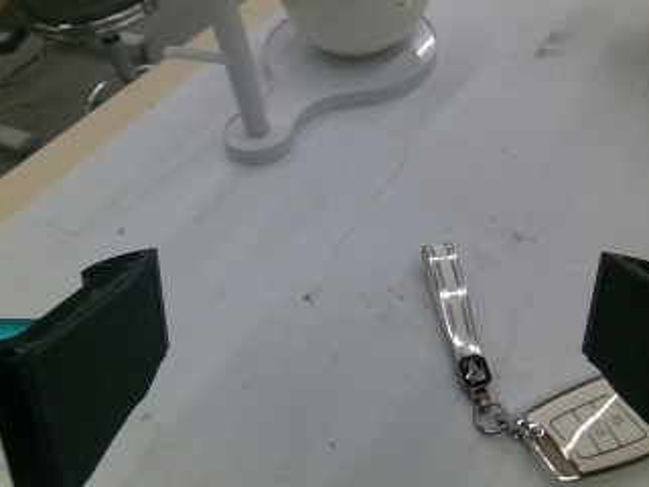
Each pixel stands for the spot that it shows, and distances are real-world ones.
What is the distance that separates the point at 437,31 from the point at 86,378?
18.87 inches

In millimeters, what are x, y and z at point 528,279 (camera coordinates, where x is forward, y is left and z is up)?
(275, -129, -22)

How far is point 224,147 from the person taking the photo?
1.222ft

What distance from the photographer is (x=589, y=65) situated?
39.7 centimetres

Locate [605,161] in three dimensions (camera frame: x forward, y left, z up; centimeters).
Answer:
(32.7, -21.2, 6.2)

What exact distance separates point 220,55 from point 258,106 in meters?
0.050

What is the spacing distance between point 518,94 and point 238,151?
24.7cm

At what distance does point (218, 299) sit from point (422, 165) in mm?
183

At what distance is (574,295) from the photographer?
0.266 metres

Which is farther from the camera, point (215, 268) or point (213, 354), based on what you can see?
point (215, 268)

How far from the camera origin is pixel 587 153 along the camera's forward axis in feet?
1.095

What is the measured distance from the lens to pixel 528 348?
24.9 cm

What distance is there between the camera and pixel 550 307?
262 millimetres

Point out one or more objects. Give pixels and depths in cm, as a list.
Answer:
- car key [595,427]: 21.3 cm

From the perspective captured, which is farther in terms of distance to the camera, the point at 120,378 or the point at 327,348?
the point at 327,348

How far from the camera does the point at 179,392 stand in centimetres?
25.3

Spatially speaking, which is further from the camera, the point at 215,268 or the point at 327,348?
the point at 215,268

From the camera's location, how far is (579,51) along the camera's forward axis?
41.0 cm
